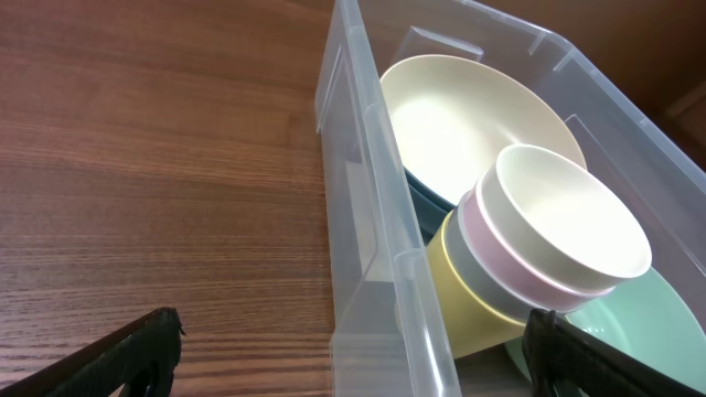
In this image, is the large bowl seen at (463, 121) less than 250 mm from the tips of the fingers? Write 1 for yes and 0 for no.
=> 0
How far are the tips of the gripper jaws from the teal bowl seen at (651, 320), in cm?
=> Close to 26.9 cm.
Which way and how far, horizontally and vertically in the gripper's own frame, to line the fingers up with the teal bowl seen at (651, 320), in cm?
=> The gripper should go 21.2 cm right and 11.6 cm down.
